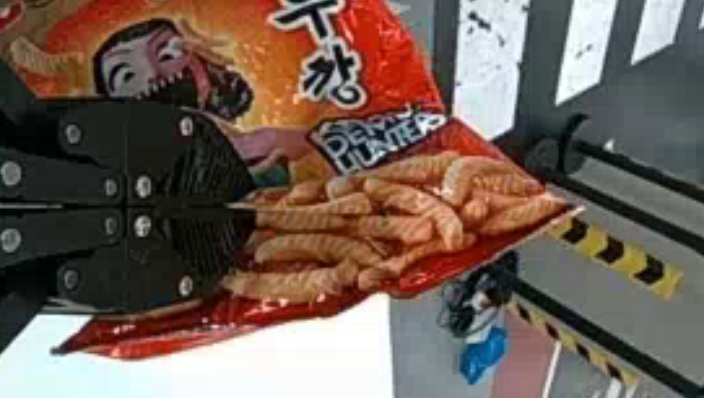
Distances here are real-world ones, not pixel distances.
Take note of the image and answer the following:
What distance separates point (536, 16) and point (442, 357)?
1705 mm

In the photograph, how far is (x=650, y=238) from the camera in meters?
2.386

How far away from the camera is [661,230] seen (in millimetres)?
2133

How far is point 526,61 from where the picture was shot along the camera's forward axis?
7.134 feet

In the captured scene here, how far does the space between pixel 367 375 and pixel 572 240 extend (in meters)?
1.900

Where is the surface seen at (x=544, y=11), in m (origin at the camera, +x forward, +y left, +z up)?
(2.118, -0.749, 0.732)

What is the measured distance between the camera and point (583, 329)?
1661 mm

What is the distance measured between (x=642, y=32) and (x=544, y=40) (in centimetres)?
96.0

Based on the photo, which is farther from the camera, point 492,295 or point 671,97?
point 671,97

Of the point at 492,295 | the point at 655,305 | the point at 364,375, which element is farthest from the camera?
the point at 492,295

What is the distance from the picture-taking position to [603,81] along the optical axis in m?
2.741

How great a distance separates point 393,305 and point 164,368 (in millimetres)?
1754

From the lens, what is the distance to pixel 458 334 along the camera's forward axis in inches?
108.57

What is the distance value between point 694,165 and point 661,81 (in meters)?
1.944

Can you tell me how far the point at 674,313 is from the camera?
88.69 inches

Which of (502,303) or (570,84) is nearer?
(570,84)

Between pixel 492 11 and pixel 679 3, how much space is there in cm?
172.4

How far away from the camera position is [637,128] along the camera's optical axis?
3363 millimetres

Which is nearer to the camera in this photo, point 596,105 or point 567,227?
point 567,227

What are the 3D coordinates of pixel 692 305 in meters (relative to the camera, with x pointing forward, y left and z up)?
(2.179, -1.425, -0.448)

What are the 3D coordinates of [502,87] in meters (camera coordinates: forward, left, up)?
(2.147, -0.590, 0.438)

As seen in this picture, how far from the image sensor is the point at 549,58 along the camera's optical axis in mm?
2286

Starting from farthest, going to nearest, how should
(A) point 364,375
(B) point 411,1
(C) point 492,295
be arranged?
(C) point 492,295 > (B) point 411,1 > (A) point 364,375
